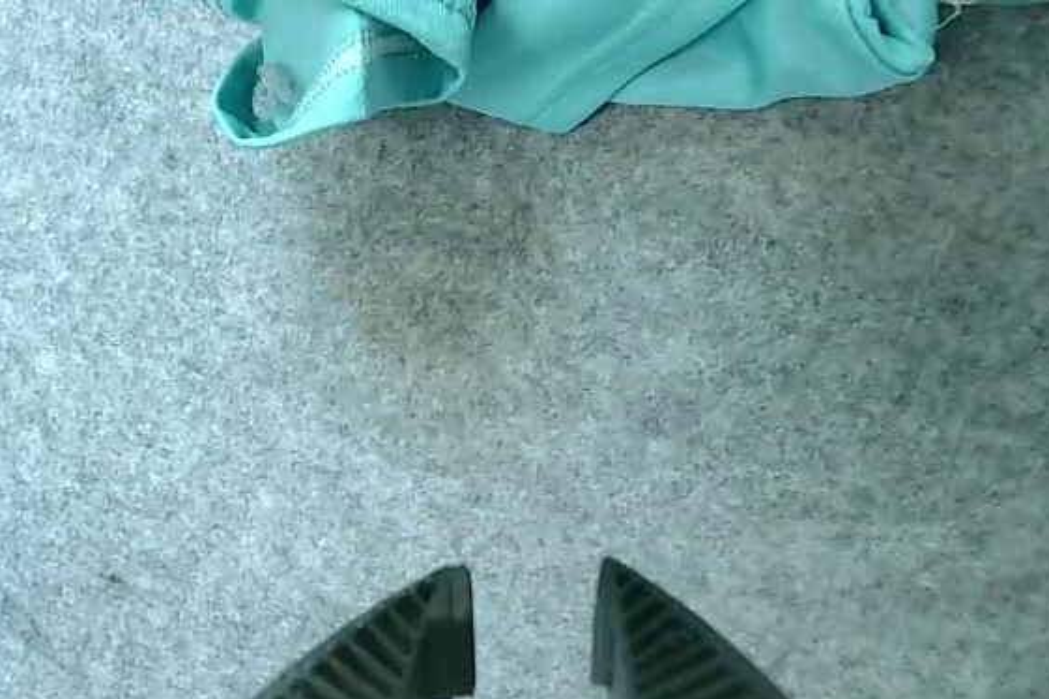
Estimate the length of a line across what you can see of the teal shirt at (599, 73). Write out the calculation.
True size ≈ 16.9 cm
Edge pixels: (225, 73), (922, 73)
Size in pixels = 922 - 225 = 697 px
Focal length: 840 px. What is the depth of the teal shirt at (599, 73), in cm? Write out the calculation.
Distance from the camera = focal length * true size / size in pixels = 840 * 16.9 / 697 = 20.4 cm
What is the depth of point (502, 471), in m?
0.267
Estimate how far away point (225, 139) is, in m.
0.275
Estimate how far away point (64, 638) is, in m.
0.303
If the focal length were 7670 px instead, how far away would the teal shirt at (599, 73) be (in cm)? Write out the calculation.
Distance from the camera = focal length * true size / size in pixels = 7670 * 16.9 / 697 = 186.0 cm
